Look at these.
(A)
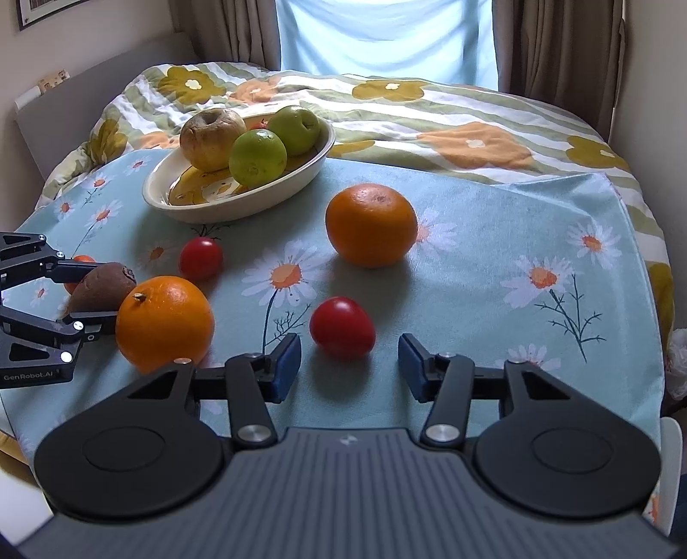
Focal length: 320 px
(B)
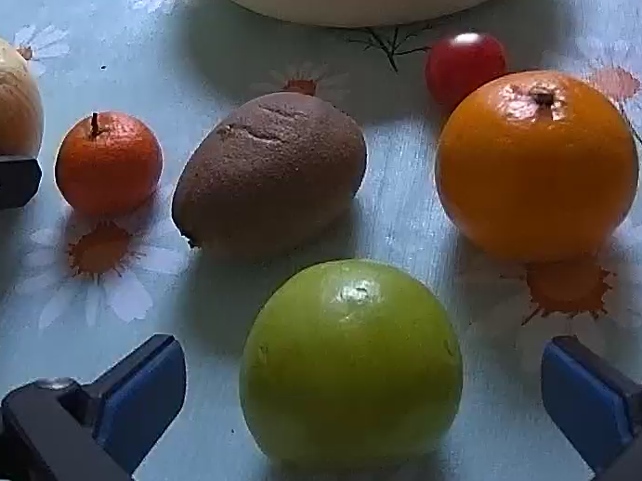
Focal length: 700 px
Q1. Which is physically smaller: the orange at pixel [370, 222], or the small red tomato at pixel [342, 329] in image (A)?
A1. the small red tomato

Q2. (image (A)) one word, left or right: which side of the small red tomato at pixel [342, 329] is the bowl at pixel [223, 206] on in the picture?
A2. left

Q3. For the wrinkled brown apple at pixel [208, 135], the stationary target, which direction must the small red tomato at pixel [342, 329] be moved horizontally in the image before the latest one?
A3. left

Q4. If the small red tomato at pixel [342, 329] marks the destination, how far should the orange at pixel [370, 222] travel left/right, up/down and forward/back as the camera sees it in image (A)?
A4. left by 0.6 inches, down by 2.1 inches, back by 1.8 inches

